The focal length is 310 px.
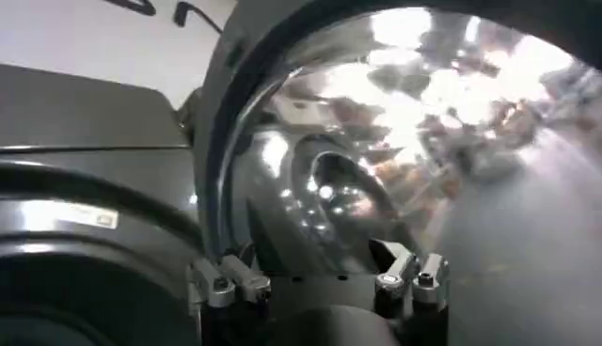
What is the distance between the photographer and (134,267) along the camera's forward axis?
1.270 feet

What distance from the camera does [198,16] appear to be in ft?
7.98

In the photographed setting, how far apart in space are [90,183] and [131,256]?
10.9 centimetres

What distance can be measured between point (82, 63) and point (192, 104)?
44.25 inches

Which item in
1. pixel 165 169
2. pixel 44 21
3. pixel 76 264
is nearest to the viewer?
pixel 76 264

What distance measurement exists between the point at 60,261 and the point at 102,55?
1554 millimetres

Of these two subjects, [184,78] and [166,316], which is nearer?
[166,316]

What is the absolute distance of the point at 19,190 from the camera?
0.35m

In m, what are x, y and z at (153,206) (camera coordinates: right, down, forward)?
(-0.213, 0.042, 0.444)

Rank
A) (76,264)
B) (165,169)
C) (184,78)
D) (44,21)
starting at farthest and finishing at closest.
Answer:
(184,78), (44,21), (165,169), (76,264)

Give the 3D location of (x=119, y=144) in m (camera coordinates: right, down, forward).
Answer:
(-0.274, -0.049, 0.464)

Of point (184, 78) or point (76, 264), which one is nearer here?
point (76, 264)

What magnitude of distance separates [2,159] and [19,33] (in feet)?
4.48

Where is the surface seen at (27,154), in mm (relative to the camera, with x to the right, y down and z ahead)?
(-324, -26, 364)

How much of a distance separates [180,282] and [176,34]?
2.18 metres

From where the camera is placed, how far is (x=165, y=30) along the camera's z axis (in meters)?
2.07

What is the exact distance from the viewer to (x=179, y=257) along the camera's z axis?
1.428ft

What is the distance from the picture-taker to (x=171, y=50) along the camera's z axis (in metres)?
1.99

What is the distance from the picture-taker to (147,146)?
0.50 m

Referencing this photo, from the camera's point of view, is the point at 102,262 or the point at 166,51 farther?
the point at 166,51

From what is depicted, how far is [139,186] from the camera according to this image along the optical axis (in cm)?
45.0

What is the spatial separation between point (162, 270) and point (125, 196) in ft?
0.38

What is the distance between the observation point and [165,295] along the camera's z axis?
0.40 metres
